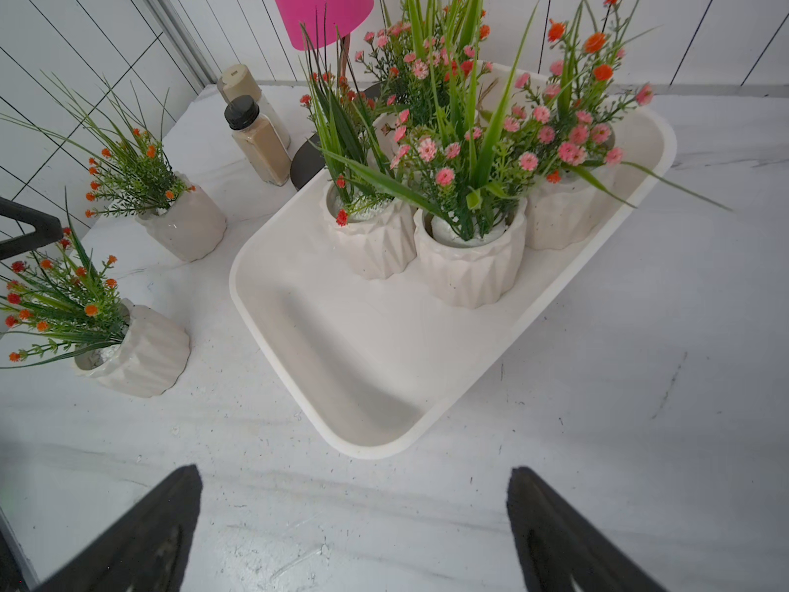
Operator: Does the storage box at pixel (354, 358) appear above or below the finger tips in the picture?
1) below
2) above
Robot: 2) above
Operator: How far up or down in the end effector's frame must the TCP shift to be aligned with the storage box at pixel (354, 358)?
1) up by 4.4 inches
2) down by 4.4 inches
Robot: 2) down by 4.4 inches
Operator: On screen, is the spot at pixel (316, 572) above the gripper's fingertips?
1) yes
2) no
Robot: 2) no
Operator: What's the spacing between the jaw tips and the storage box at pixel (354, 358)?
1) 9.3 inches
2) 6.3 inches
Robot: 1) 9.3 inches
